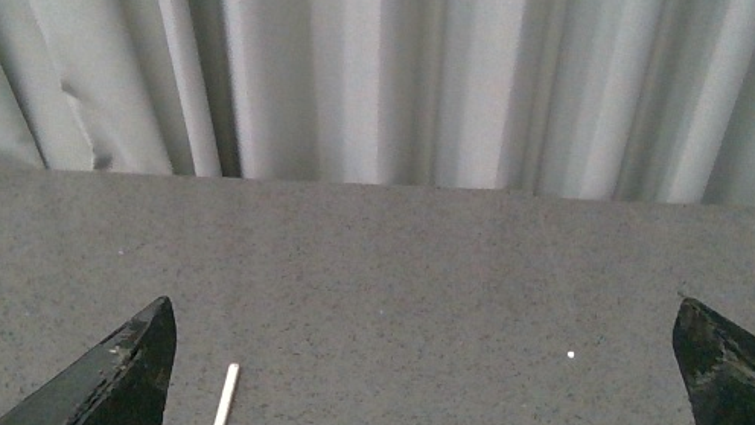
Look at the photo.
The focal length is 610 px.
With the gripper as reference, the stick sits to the left.
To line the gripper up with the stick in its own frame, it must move 27.9 centimetres down.
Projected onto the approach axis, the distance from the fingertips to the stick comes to 24.2 centimetres.
